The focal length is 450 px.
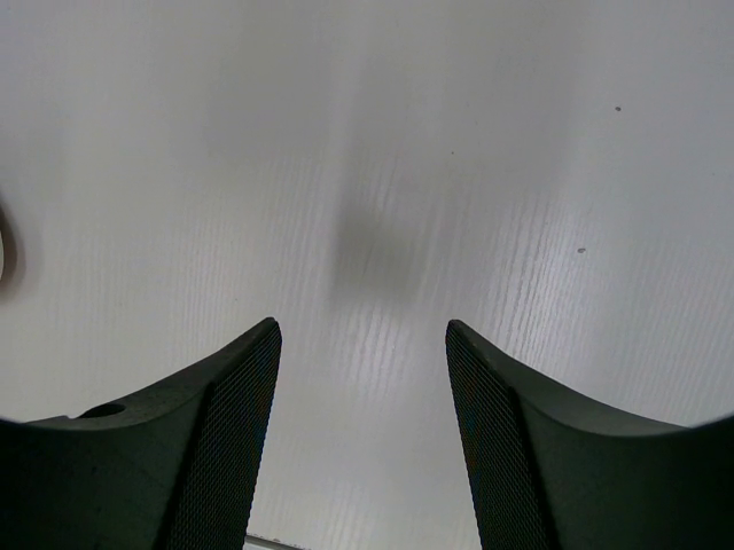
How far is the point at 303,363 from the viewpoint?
26.2cm

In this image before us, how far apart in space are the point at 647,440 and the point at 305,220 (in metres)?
0.218

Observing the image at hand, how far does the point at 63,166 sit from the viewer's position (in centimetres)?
25.9

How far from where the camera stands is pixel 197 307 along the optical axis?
26.4cm

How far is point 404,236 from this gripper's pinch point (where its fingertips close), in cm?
10.3

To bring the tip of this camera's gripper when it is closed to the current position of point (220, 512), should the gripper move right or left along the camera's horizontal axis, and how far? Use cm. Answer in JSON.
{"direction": "left", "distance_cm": 2.7}

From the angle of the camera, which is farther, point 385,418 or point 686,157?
point 385,418

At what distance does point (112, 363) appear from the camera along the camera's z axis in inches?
10.94

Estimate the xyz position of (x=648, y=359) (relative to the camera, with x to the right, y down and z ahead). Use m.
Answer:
(0.149, 0.045, 0.237)

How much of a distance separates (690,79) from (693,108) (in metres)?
0.013

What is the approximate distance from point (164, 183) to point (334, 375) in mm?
146

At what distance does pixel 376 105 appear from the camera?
0.232 meters

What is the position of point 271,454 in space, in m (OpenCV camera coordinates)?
(-0.060, 0.111, 0.275)

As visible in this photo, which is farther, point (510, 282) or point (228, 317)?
point (228, 317)

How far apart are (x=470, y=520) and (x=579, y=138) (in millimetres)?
225

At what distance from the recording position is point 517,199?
232 millimetres

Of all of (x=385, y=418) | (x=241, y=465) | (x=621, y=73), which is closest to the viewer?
(x=241, y=465)

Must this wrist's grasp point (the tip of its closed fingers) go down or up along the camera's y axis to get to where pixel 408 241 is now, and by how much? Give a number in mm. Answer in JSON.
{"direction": "up", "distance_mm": 36}

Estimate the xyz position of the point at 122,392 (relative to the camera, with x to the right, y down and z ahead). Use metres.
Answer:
(-0.156, 0.074, 0.281)

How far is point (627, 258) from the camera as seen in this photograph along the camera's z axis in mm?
230

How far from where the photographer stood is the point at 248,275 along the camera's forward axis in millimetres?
257

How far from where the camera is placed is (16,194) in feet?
0.872

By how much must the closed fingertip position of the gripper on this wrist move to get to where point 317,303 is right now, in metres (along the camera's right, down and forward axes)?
(-0.026, -0.002, 0.105)

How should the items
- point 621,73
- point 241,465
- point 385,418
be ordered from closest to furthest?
1. point 241,465
2. point 621,73
3. point 385,418

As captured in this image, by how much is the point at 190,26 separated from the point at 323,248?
0.450ft

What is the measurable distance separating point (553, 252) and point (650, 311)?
60 millimetres

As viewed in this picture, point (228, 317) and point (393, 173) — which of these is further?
point (228, 317)
